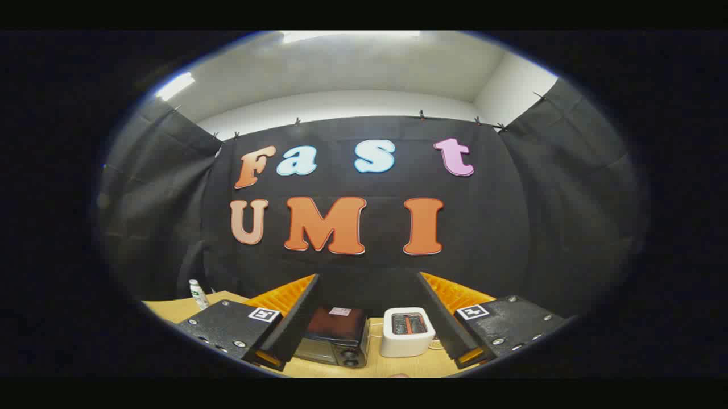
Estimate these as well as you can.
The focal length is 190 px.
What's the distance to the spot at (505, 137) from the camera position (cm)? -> 81 centimeters
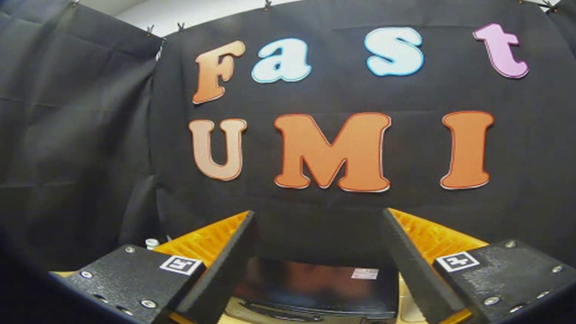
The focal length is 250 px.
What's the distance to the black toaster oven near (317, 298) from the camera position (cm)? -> 51 centimeters
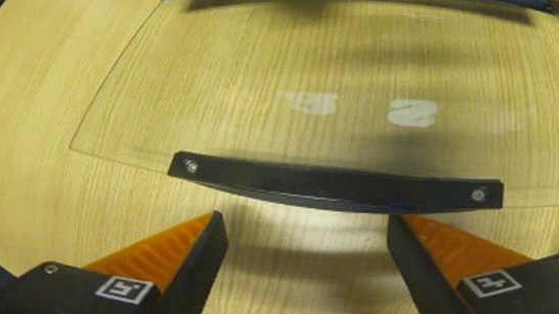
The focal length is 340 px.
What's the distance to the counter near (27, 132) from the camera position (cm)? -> 27 centimeters
